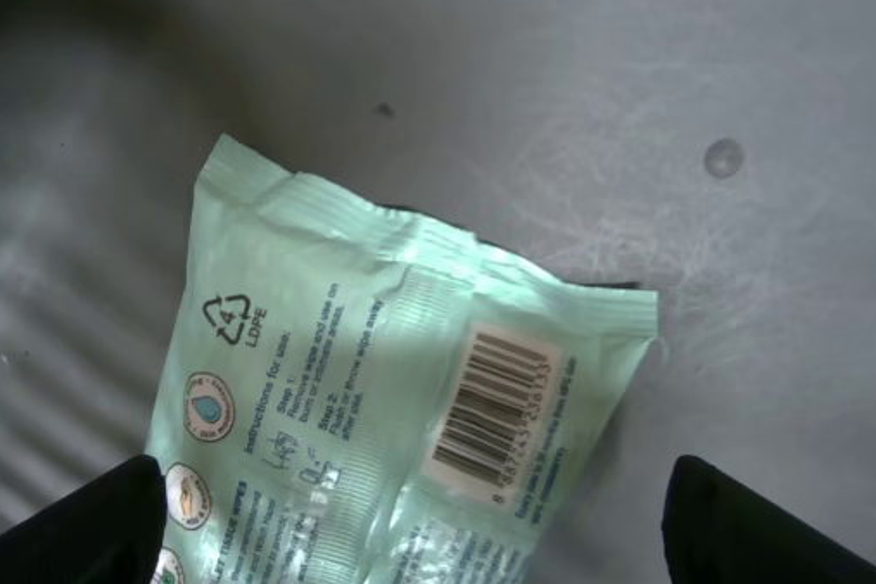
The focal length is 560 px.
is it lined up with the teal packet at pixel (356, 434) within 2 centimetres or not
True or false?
True
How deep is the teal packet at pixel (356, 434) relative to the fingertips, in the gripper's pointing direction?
Roughly 0.010 metres
